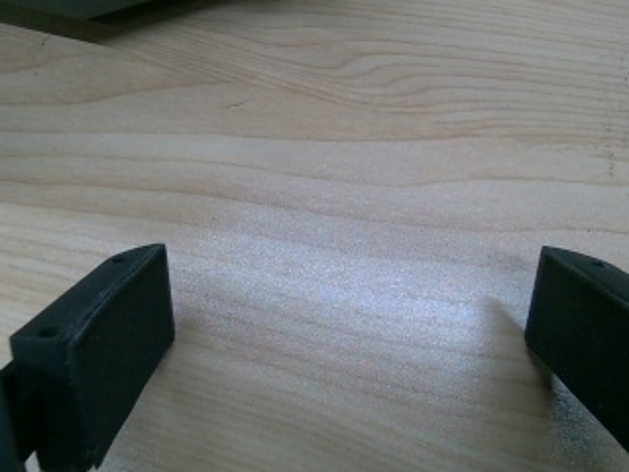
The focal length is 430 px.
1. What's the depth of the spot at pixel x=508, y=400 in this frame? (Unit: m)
0.058 m
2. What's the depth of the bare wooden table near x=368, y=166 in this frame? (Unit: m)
0.077 m
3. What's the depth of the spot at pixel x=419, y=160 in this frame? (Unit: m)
0.078 m
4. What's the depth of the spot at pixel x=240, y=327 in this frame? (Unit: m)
0.062 m
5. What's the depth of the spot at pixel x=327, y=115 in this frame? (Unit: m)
0.082 m
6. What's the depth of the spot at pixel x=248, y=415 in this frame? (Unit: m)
0.056 m
